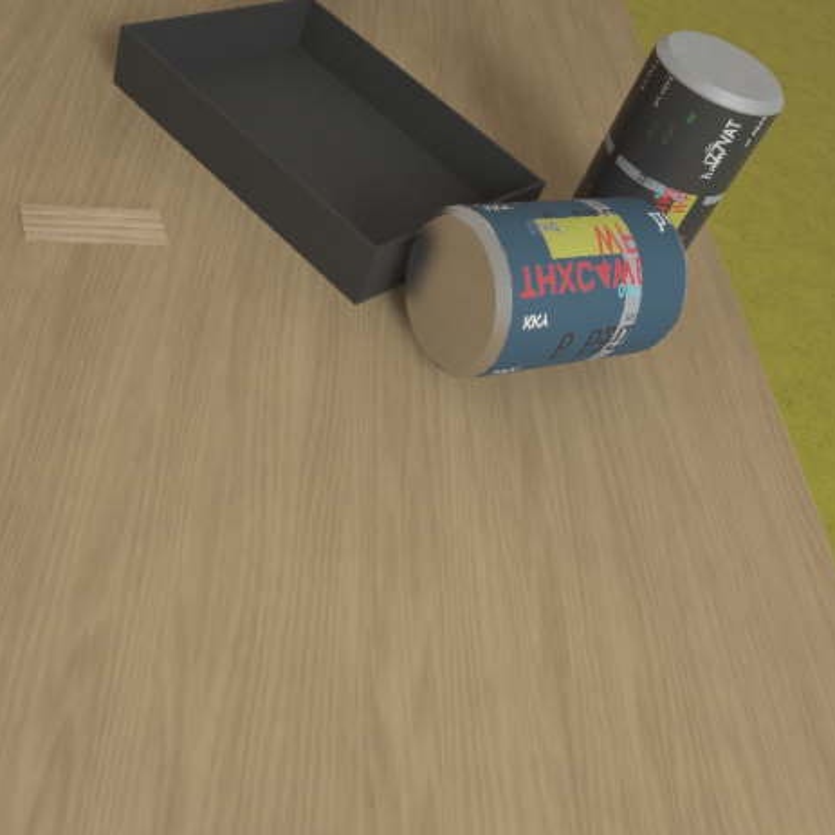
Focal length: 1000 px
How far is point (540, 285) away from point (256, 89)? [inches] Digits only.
9.4
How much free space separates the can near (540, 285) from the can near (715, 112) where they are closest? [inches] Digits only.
0.3
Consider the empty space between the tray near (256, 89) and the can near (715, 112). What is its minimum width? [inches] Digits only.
0.6
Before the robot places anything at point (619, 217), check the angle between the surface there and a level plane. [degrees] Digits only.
1
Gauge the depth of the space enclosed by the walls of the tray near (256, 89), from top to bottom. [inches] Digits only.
1.2
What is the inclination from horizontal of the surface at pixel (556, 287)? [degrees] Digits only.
47
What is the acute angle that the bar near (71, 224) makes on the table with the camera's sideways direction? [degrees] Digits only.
20
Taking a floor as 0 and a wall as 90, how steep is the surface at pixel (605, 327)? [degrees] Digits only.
79
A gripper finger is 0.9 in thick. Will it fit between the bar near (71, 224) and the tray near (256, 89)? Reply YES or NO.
YES.
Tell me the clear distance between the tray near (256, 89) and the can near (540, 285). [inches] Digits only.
0.2
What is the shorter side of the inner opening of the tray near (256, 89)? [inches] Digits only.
5.1
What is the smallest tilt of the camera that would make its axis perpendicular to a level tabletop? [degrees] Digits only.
47
